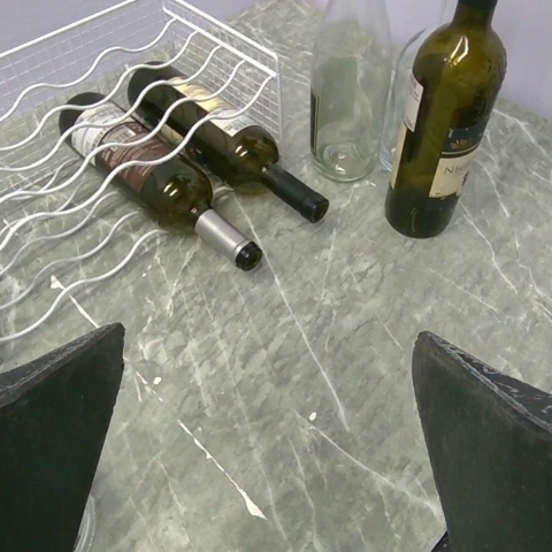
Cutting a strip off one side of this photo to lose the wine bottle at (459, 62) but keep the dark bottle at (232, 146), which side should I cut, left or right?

right

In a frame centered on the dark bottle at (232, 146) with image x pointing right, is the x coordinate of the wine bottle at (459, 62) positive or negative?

positive

